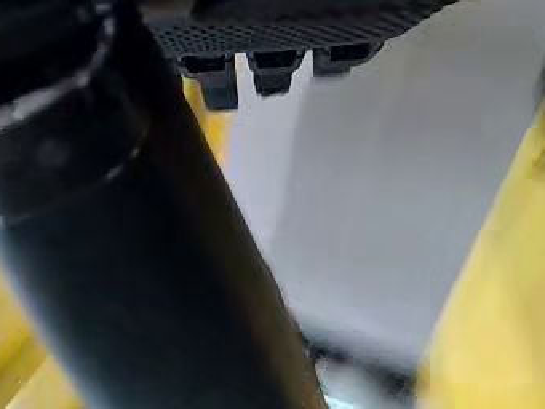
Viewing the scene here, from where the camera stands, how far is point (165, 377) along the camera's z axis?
0.07 metres

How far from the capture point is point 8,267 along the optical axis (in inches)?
2.50

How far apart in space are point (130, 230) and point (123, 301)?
0.01 meters

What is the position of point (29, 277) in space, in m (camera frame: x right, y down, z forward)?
(-0.033, 0.010, 0.063)

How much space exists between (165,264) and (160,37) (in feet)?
0.13

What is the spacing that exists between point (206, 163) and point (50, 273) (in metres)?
0.03

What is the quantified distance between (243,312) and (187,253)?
0.01m

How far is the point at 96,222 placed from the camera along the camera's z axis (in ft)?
0.20

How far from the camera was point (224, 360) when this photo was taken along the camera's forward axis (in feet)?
0.24

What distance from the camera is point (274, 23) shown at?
7.2 cm

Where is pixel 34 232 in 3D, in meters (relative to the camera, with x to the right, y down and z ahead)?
(-0.030, 0.004, 0.059)

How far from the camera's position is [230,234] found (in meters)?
0.07

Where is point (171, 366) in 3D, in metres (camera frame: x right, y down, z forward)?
(-0.015, 0.023, 0.071)

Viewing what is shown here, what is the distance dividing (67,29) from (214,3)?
0.02m

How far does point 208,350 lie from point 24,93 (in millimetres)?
44

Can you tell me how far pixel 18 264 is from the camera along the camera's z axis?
0.205 ft

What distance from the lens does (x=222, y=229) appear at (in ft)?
0.23

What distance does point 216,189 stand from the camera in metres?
0.07
